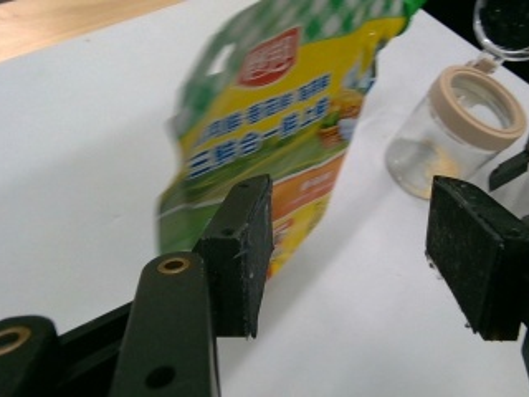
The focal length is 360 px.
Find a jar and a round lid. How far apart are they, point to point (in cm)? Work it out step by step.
Jar: pixel (465, 123), depth ≈ 26.3 cm
Round lid: pixel (523, 28), depth ≈ 29.1 cm
Gap in the image plane ≈ 10.3 cm
Depth gap = 29.1 - 26.3 = 2.8 cm
Distance = √(gap in the image plane² + depth gap²) = √(10.3² + 2.8²) = 10.7 cm
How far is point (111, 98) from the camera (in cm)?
29.0
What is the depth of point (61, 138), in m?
0.258
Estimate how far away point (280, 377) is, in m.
0.221
